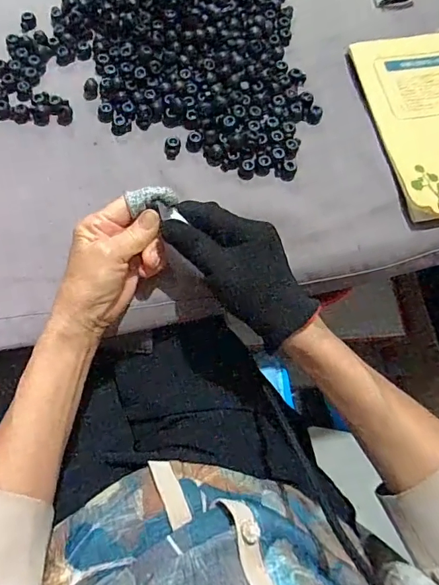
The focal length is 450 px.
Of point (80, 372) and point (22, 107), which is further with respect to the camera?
point (22, 107)

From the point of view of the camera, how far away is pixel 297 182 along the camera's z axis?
0.427m

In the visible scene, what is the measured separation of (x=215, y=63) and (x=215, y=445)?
0.363 meters

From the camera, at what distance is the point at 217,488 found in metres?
0.340

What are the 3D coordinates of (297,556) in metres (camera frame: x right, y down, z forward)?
(0.043, 0.157, 0.298)

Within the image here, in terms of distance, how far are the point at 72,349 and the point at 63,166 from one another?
192 millimetres

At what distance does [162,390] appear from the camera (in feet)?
1.346

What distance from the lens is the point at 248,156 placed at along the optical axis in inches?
16.60

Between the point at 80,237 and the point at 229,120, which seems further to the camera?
the point at 229,120

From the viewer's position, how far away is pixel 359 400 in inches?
13.46

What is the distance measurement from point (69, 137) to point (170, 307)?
19.6cm

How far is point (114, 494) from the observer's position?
1.127 ft

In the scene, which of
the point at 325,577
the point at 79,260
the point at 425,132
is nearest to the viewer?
the point at 325,577

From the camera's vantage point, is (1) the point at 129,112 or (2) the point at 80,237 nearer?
(2) the point at 80,237

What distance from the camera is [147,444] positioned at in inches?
15.73

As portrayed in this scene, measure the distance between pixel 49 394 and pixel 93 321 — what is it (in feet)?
0.195

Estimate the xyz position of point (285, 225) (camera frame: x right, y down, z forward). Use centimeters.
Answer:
(5.7, -6.3, 40.9)

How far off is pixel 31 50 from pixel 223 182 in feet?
0.819

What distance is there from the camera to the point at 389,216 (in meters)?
0.435

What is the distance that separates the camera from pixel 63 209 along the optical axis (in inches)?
15.68

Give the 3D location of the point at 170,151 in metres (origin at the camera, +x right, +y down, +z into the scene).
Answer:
(-0.049, -0.138, 0.416)

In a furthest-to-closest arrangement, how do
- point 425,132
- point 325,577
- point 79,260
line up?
point 425,132
point 79,260
point 325,577

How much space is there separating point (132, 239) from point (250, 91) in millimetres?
216
